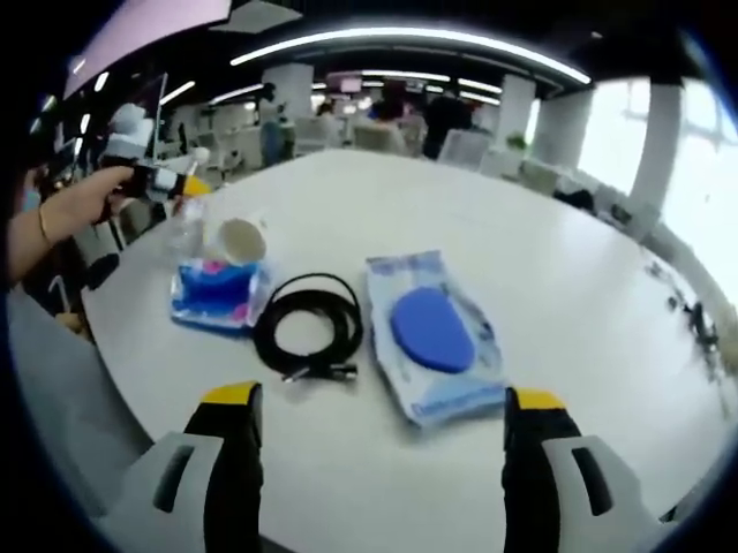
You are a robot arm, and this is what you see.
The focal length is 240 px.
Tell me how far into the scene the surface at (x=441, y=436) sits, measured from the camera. The depth is 16.2 cm.
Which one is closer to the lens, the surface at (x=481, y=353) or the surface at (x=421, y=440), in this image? The surface at (x=421, y=440).
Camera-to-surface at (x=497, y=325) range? Estimated at 26.2 cm.
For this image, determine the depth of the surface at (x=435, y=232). The depth is 42.7 cm.
